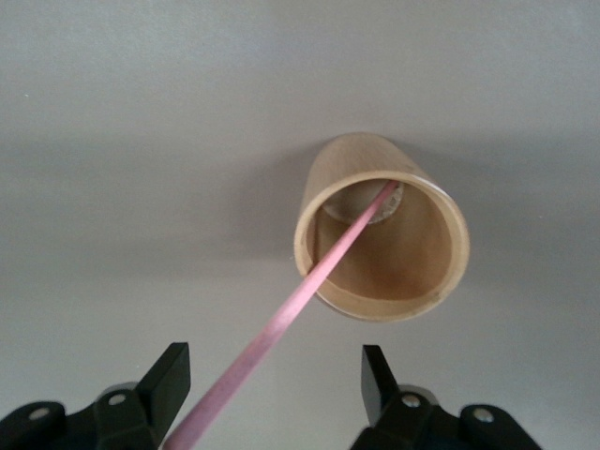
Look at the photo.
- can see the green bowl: no
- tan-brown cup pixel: (384, 234)
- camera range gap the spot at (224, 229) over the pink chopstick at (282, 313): 15.6 cm
